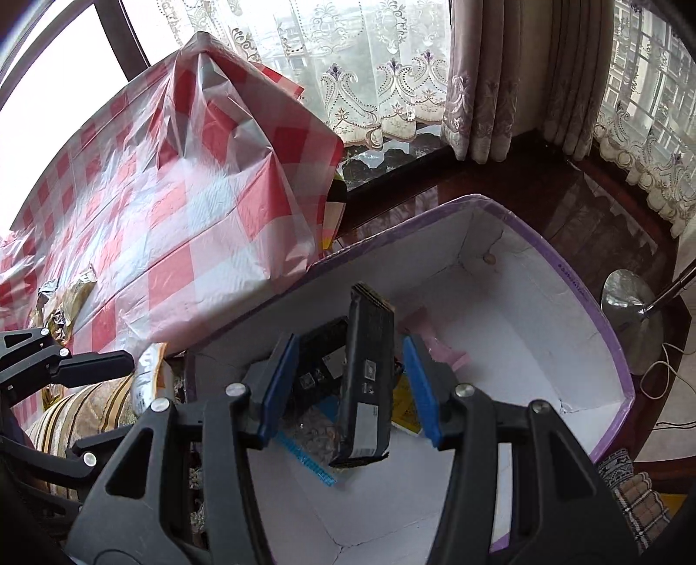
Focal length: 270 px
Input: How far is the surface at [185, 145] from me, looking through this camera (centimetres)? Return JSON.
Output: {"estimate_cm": 27}
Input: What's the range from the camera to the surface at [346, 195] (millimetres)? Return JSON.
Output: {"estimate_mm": 524}
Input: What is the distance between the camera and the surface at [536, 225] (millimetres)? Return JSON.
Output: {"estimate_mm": 934}
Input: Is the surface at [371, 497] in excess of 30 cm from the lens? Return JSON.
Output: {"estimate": false}
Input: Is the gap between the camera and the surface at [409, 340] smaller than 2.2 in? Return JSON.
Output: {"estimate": false}
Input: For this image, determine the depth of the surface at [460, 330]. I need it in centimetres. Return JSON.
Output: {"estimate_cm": 27}
